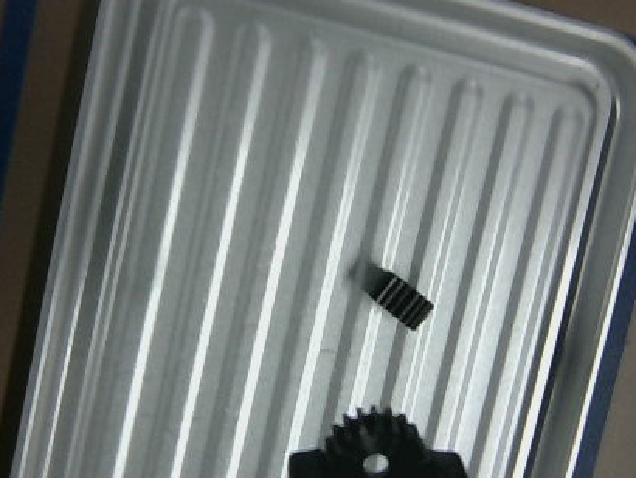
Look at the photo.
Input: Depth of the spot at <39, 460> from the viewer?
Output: Around 25.6 cm
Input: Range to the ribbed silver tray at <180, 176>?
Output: Around 25.7 cm
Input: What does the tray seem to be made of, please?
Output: It seems to be made of shiny metal.
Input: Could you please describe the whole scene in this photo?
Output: The view looks down on a tray with long parallel ridges and rounded corners. A small black ribbed object rests on the ridges, and a dark toothed part with a pale round spot shows at the bottom edge. Brownish and blue areas are visible beyond the tray's sides.
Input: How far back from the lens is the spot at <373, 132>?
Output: Around 26.6 cm
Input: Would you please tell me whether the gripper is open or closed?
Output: It isn't clear from this view whether the gripper is open or closed.
